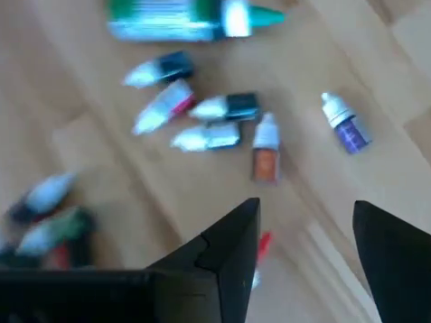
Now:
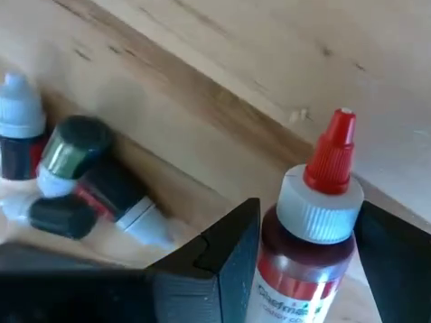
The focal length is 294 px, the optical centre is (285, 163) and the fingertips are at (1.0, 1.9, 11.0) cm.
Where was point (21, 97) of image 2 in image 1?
[64, 183]
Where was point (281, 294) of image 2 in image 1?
out of view
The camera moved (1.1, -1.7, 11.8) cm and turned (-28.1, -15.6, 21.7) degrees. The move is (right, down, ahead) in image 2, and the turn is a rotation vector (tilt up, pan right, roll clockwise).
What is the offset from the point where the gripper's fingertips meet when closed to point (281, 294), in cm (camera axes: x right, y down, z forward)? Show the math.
Same point in image 1: out of view, so can't triangulate
Depth ≈ 9.5 cm
Right of the camera = (x - centre x) · depth / focal length = (281 - 285) · 9.5 / 294 = -0.1 cm
Down from the camera = (y - centre y) · depth / focal length = (294 - 163) · 9.5 / 294 = 4.2 cm
From the fingertips = (right, down, depth) - fingertips = (-0.1, 4.2, 9.5) - (1.0, 1.9, 11.0) = (-1.1, 2.3, -1.5) cm
Is that point where the fingertips would close? maybe
